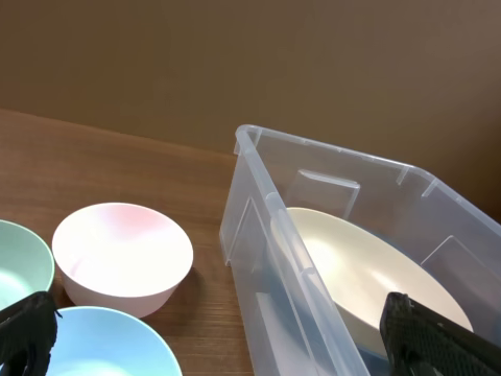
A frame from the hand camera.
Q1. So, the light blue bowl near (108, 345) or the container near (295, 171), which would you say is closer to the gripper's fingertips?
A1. light blue bowl

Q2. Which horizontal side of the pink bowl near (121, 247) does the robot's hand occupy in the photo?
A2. right

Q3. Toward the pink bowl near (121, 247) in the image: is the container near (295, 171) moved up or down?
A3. down

